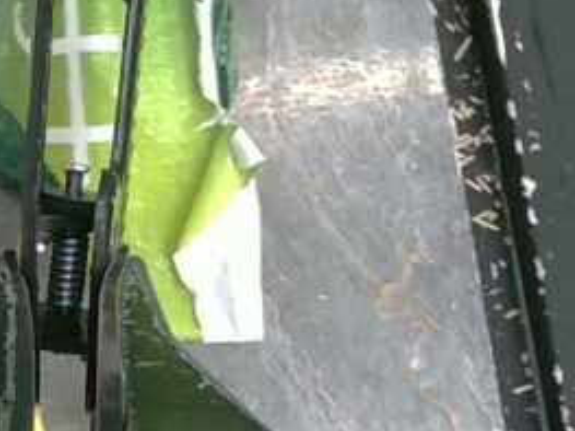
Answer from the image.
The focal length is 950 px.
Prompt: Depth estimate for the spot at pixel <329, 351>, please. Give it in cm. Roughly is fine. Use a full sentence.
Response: From where the picture was taken, the spot at pixel <329, 351> is about 39 centimeters away.

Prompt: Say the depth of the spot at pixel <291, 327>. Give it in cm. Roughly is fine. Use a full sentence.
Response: From the lens, the spot at pixel <291, 327> is about 39 centimeters away.

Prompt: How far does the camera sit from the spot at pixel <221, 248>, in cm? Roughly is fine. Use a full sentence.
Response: The spot at pixel <221, 248> has a depth from the camera of 19 centimeters.

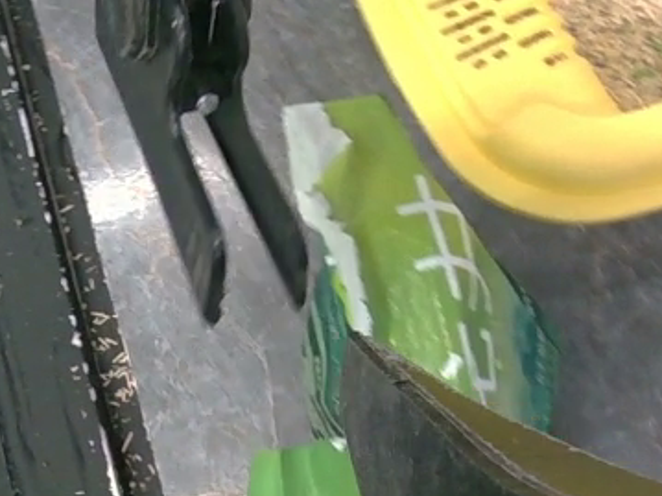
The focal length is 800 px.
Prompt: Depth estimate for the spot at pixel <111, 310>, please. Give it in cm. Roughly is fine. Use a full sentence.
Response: From where the picture was taken, the spot at pixel <111, 310> is about 44 centimeters away.

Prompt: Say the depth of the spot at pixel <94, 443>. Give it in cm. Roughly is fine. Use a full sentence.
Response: From the lens, the spot at pixel <94, 443> is about 43 centimeters away.

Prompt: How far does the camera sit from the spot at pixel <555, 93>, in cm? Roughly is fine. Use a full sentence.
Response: The spot at pixel <555, 93> has a depth from the camera of 36 centimeters.

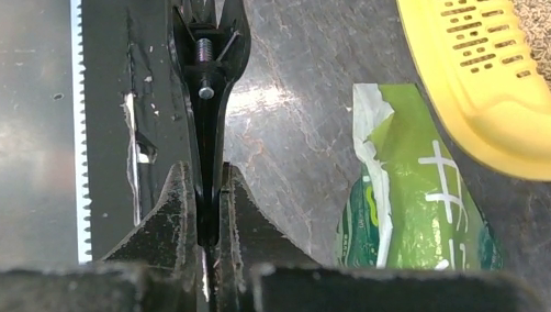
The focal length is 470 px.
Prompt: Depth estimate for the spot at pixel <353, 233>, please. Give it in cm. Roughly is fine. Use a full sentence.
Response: From where the picture was taken, the spot at pixel <353, 233> is about 32 centimeters away.

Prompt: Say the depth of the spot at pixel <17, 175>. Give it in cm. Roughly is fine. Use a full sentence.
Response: From the lens, the spot at pixel <17, 175> is about 47 centimeters away.

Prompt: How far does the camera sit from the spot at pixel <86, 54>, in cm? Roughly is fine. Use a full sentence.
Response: The spot at pixel <86, 54> has a depth from the camera of 48 centimeters.

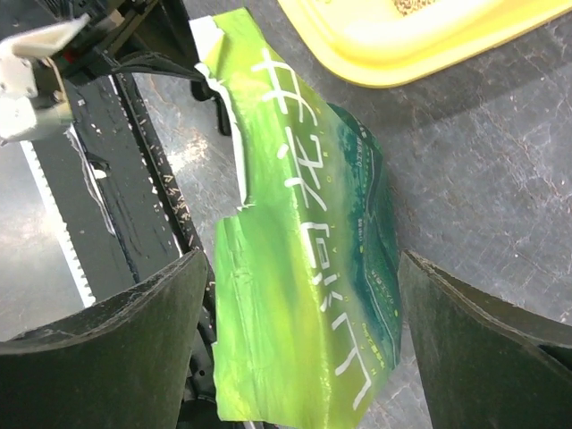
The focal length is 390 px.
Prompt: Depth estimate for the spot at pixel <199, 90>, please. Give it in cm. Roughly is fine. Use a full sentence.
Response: From where the picture was taken, the spot at pixel <199, 90> is about 41 centimeters away.

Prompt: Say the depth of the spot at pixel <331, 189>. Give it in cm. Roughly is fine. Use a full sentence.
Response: From the lens, the spot at pixel <331, 189> is about 22 centimeters away.

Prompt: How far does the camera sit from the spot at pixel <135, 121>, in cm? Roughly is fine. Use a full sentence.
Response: The spot at pixel <135, 121> has a depth from the camera of 43 centimeters.

